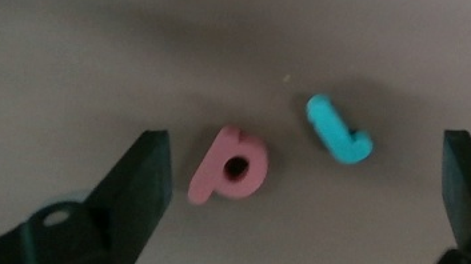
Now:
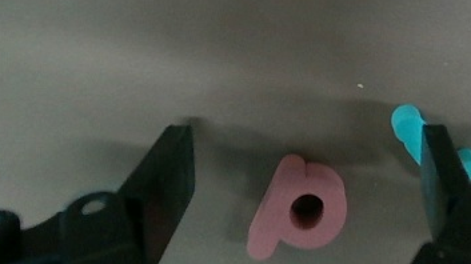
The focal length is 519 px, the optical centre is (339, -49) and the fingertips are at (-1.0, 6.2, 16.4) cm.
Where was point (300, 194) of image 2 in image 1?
[233, 155]
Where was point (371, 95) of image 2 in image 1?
[295, 84]
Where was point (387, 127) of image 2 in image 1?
[303, 110]
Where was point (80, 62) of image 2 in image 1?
[74, 43]
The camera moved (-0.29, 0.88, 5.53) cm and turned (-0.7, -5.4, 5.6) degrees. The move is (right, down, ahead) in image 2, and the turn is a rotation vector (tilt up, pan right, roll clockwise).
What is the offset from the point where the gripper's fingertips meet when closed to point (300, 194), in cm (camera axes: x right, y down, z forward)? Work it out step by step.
In image 1: (233, 155)
Lens distortion: small
Without the rotation = (233, 155) rotated by (0.7, 5.4, -5.6) degrees = (303, 152)
Disparity in y = 152 − 194 = -42 px
Pixels from centre = 152 − (-49) = 201 px
Depth = (focal length × move down − pixels from centre × move ahead) ÷ disparity = (519 × 0.88 − 201 × 5.53) ÷ (-42) = (456.72 − 1111.53) ÷ (-42) = -654.81 ÷ (-42) = 15.6 cm
Right of the camera = (x − centre x) × depth ÷ focal length = (300 − 339) × 15.6 ÷ 519 = -1.2 cm
Down from the camera = (y − centre y) × depth ÷ focal length = (194 − (-49)) × 15.6 ÷ 519 = 7.3 cm
Offset = (right, down, depth) − fingertips = (-1.2, 7.3, 15.6) − (-1.0, 6.2, 16.4) = (-0.2, 1.1, -0.8) cm
Would the fingertips close on that exact spot? maybe
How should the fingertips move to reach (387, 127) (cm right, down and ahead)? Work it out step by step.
In image 1: (303, 110)
Lens distortion: small
Without the rotation = (303, 110) rotated by (0.7, 5.4, -5.6) degrees = (367, 103)
Disparity in y = 103 − 127 = -24 px
Pixels from centre = 103 − (-49) = 152 px
Depth = (focal length × move down − pixels from centre × move ahead) ÷ disparity = (519 × 0.88 − 152 × 5.53) ÷ (-24) = (456.72 − 840.56) ÷ (-24) = -383.84 ÷ (-24) = 16.0 cm
Right of the camera = (x − centre x) × depth ÷ focal length = (387 − 339) × 16.0 ÷ 519 = 1.5 cm
Down from the camera = (y − centre y) × depth ÷ focal length = (127 − (-49)) × 16.0 ÷ 519 = 5.4 cm
Offset = (right, down, depth) − fingertips = (1.5, 5.4, 16.0) − (-1.0, 6.2, 16.4) = (2.5, -0.8, -0.4) cm
Would the fingertips close on that exact spot? maybe
